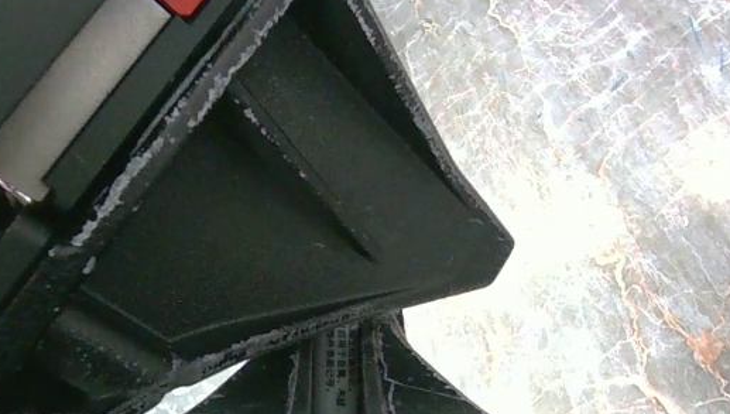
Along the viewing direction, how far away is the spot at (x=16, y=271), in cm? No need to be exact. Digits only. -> 7
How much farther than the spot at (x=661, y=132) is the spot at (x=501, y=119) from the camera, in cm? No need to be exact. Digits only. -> 5
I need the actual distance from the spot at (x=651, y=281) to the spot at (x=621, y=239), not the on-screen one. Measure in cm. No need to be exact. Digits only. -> 2
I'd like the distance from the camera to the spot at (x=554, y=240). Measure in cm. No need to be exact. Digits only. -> 27
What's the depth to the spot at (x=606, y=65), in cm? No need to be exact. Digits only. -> 27
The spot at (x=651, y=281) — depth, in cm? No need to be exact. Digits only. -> 24
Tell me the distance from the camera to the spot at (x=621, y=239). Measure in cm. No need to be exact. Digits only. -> 25
